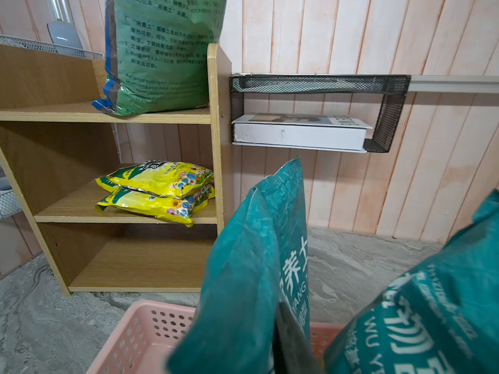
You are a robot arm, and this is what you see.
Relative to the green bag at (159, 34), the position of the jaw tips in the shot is lower.
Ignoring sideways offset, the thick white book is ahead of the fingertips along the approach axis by 13.0 inches.
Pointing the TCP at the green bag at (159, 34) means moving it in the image up.
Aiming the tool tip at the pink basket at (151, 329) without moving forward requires 6.0 inches left and 9.2 inches down.
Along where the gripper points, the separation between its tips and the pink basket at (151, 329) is 5.3 inches.
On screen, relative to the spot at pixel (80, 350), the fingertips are higher.
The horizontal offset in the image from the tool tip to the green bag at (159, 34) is 3.9 inches left.
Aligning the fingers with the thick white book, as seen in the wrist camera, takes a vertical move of 0.2 inches up.
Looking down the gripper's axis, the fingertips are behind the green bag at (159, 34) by 8.4 inches.
